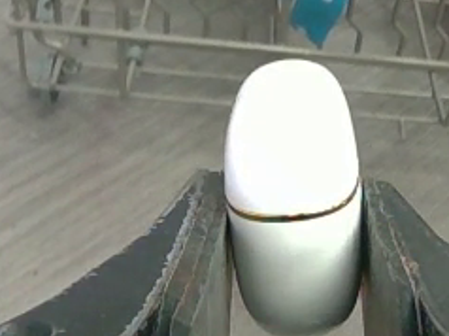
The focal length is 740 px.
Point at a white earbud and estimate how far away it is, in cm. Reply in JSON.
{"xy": [293, 178], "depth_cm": 11.7}
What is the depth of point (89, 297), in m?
0.087
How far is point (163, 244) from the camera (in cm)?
10.6
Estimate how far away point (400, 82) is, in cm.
54.7
